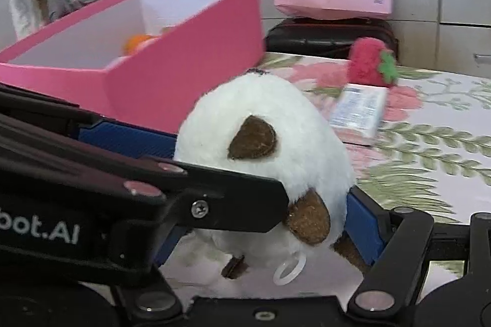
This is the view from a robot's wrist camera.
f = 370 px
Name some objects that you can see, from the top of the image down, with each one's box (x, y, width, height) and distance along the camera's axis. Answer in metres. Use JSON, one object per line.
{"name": "black suitcase", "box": [265, 18, 134, 42], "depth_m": 0.959}
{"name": "orange ball", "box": [123, 33, 32, 23], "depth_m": 0.514}
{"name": "red strawberry plush toy", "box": [347, 37, 52, 50], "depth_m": 0.380}

